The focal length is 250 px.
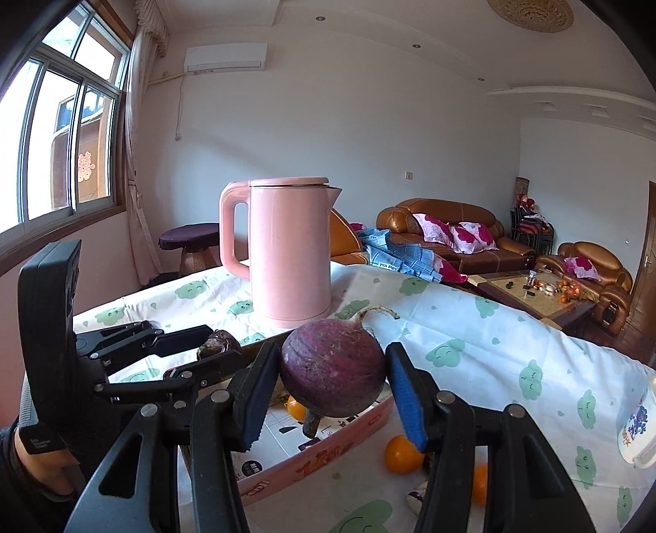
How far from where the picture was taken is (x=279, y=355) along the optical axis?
0.11 meters

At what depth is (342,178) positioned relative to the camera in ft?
8.12

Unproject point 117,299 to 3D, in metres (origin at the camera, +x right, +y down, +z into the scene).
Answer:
(-0.424, 0.035, 0.367)

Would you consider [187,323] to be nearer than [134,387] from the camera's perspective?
No

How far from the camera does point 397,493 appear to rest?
0.15 m

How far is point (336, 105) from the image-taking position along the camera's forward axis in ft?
7.02

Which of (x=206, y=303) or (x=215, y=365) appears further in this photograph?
(x=206, y=303)

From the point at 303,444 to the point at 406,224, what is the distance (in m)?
2.46

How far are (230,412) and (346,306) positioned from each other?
38.4 cm

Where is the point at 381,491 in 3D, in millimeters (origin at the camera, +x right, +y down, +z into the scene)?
(43, 179, 157)

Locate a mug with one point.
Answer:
(638, 427)

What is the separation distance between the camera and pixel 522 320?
0.31 metres

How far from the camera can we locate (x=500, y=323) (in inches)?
12.82

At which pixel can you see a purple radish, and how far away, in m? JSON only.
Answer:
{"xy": [334, 371], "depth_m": 0.095}

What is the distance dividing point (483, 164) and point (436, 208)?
54.95 inches

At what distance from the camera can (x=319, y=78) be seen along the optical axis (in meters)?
1.96

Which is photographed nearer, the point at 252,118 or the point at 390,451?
the point at 390,451

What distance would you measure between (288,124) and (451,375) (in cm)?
252.0

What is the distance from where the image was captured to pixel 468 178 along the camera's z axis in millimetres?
2956
